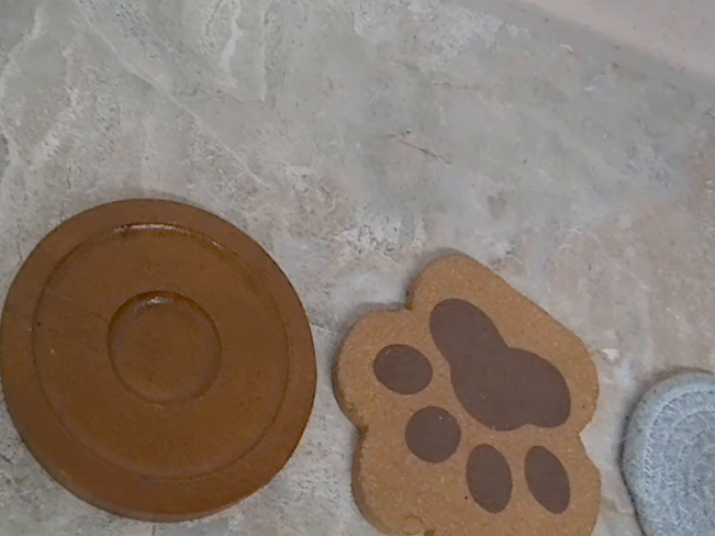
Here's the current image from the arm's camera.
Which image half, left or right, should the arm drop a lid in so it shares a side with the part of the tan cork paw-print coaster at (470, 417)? right
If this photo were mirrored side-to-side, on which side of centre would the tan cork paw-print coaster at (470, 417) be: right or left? left
